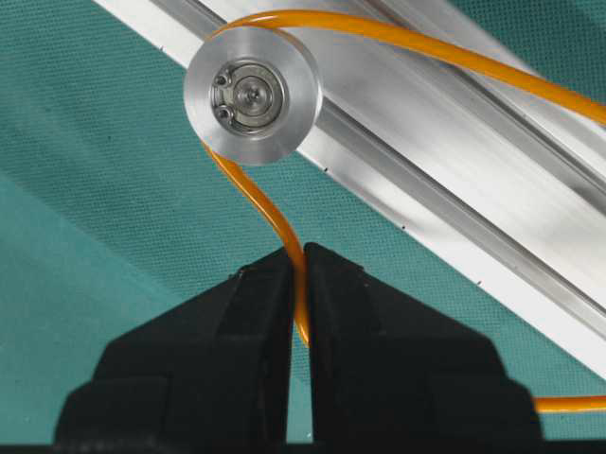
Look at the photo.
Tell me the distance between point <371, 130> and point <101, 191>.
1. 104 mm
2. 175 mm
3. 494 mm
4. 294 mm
1
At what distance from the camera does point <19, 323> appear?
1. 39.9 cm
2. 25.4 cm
2
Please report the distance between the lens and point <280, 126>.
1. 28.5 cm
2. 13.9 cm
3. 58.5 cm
2
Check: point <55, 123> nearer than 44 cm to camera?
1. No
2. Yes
2
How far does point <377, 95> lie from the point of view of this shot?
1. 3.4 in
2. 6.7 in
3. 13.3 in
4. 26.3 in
2
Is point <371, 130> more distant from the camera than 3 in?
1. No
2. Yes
2
